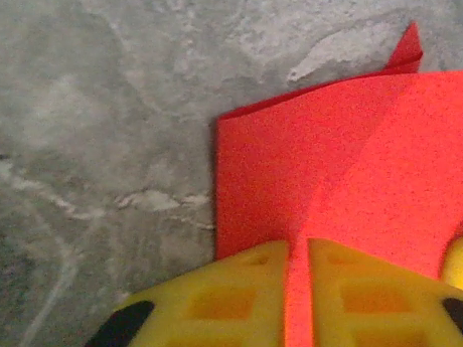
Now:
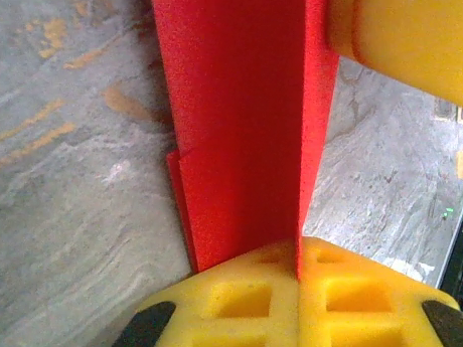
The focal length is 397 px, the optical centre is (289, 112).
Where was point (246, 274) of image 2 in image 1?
moved
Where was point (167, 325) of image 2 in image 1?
on the gripper
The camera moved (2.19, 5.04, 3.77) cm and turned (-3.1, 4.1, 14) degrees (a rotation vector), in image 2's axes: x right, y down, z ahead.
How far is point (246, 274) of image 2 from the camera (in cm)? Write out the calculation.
Same point in image 1: it moved, so can't triangulate
Depth by eye: about 7.2 cm
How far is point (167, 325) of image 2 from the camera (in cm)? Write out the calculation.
Same point in image 1: it moves with the camera, so can't triangulate
Depth by eye: about 5.7 cm
